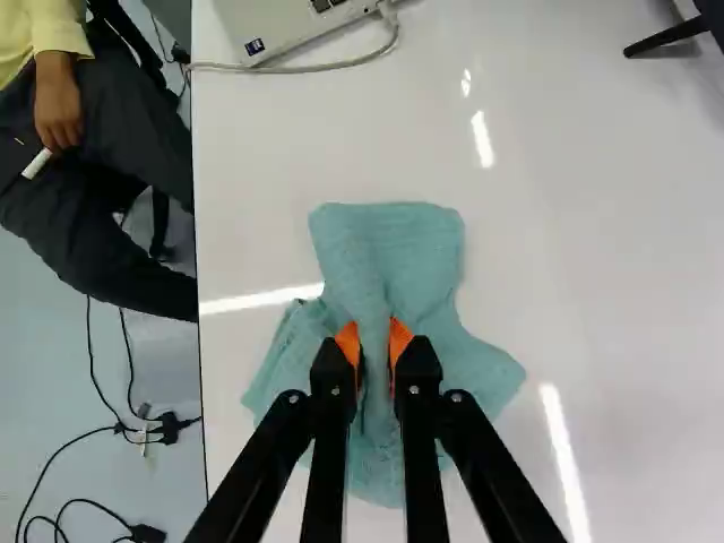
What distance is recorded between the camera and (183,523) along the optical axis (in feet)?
3.098

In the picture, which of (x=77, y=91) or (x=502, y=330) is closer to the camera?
(x=502, y=330)

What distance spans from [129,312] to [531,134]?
4.809ft

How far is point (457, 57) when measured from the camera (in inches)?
10.52

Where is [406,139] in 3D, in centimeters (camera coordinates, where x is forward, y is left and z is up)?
(25.4, -3.3, 13.4)

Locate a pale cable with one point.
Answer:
[312,69]

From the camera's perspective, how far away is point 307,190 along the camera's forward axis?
0.825 feet

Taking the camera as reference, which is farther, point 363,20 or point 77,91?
point 77,91

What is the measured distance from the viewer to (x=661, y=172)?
0.227 meters

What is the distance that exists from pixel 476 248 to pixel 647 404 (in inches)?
6.61

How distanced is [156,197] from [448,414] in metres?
1.316

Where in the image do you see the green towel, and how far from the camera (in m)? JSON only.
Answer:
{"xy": [387, 244], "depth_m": 0.203}

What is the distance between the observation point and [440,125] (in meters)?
0.254

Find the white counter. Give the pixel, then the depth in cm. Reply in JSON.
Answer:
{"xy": [588, 273], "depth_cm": 21.5}

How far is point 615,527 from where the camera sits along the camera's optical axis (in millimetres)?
177

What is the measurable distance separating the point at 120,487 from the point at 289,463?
4.745ft

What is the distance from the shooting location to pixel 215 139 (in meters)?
0.272

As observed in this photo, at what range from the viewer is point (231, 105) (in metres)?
0.279

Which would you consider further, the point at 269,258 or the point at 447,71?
the point at 447,71

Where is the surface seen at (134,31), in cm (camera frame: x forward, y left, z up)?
(69.1, 64.1, 67.8)
